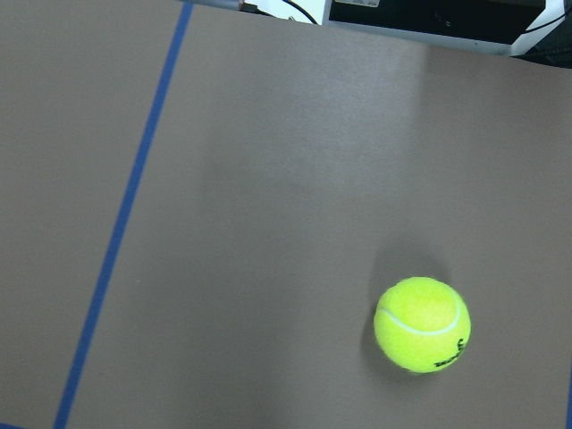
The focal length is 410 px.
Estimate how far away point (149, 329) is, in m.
0.346
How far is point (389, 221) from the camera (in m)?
0.362
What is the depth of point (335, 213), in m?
0.363
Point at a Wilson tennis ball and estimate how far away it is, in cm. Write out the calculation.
Location: (422, 321)
Edges: (401, 365), (442, 282)
Span in the image = √((442 - 401)² + (365 - 282)²) = 93 px
True span ≈ 6.7 cm
Depth = focal length · true span / span in the image = 410 · 6.7 / 93 = 29.5 cm
